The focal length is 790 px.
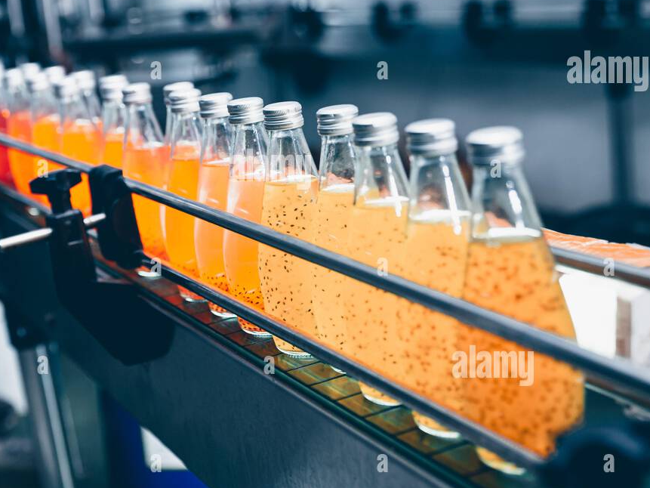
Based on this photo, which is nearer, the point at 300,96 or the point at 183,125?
the point at 183,125

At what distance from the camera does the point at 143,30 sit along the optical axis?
428 centimetres

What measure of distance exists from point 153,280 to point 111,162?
0.70ft

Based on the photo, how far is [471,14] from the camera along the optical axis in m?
3.30

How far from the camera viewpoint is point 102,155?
1.06 metres

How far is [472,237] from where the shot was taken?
1.83 feet

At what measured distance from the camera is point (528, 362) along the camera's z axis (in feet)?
1.70

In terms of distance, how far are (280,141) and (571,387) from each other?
0.34 metres

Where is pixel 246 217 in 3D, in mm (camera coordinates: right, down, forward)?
(-78, -26, 775)

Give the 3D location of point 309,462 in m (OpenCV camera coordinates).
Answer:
(-0.01, 0.18, 0.67)

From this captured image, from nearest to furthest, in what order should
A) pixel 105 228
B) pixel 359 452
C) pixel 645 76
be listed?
pixel 359 452 → pixel 105 228 → pixel 645 76

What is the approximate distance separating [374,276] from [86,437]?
4.10 ft

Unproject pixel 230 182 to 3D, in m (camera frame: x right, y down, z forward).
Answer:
(-0.10, -0.06, 0.79)

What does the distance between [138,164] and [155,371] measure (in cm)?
26

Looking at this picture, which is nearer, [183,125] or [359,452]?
[359,452]

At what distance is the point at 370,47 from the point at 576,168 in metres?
1.41

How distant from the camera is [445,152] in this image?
55cm

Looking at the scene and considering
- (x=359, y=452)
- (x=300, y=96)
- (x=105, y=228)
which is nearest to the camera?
(x=359, y=452)

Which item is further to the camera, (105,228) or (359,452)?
(105,228)

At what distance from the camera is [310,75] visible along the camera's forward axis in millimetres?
4118

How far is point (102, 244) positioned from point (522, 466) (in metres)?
0.55

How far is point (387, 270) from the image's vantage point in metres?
0.62

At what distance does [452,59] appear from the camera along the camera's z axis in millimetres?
3623
